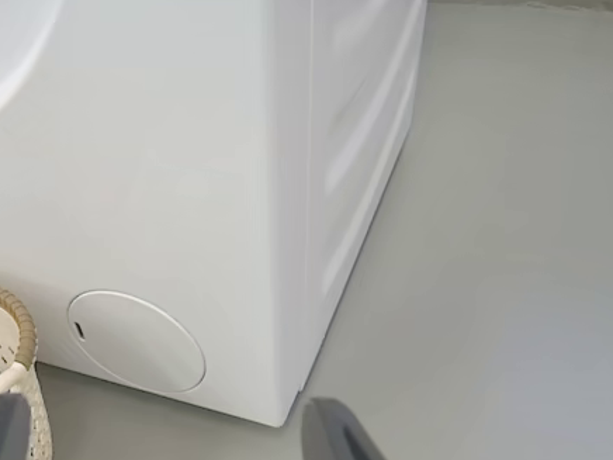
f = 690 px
Pixel <4, 348> has a depth from the camera of 0.472 m.
Pixel <107, 168> has a depth from the camera of 0.387 m.
Pixel <603, 228> has a depth from the camera of 0.711 m.
Pixel <51, 101> has a depth from the camera of 0.369 m.
